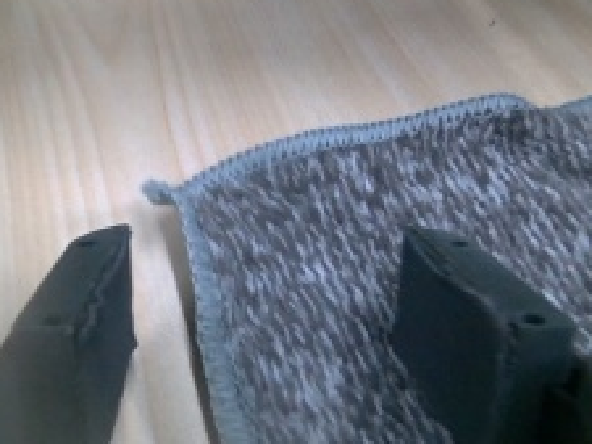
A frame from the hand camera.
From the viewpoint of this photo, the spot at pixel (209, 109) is 14.7 cm away.
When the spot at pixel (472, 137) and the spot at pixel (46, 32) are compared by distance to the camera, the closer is the spot at pixel (472, 137).
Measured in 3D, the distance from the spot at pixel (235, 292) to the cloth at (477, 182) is 6.1 cm.
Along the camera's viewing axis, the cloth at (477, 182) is 13.3 cm out.
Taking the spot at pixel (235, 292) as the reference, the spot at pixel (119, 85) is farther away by 4.5 cm.
